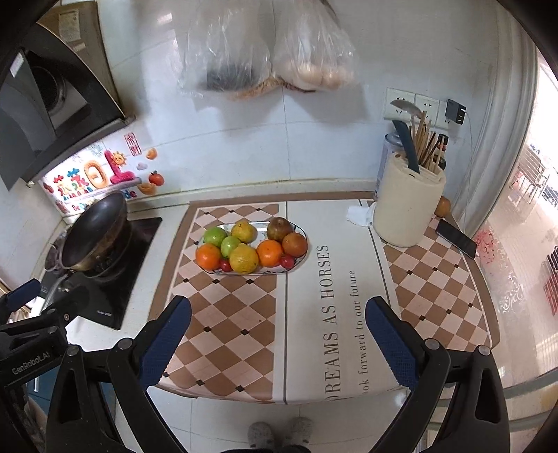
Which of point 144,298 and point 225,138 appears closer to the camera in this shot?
point 144,298

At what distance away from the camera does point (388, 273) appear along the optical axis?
1.524ft

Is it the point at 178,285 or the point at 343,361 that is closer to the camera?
the point at 343,361

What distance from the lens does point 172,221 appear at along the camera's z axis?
66.3cm

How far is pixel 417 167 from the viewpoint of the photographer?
0.378 meters

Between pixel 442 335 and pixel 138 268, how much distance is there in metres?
0.820

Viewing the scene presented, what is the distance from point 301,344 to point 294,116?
0.537m

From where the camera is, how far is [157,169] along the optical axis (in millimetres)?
615

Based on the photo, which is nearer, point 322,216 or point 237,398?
point 237,398

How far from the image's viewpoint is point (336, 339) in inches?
15.14

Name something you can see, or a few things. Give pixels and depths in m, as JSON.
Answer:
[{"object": "phone", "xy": [455, 238], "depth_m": 0.488}, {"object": "cream utensil holder", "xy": [406, 206], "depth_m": 0.419}, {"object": "oval white plate", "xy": [300, 257], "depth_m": 0.491}, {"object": "black wok", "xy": [93, 229], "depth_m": 0.565}]

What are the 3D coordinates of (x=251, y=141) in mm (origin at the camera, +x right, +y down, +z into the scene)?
(-71, -265, 557)

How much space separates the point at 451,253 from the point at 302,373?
0.513 meters

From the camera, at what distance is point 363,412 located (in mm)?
780

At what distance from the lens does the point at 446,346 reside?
319 mm

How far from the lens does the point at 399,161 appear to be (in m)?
0.415

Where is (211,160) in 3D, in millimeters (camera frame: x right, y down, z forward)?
(-197, -231, 601)

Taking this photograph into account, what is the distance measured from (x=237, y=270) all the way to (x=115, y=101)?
1.746ft
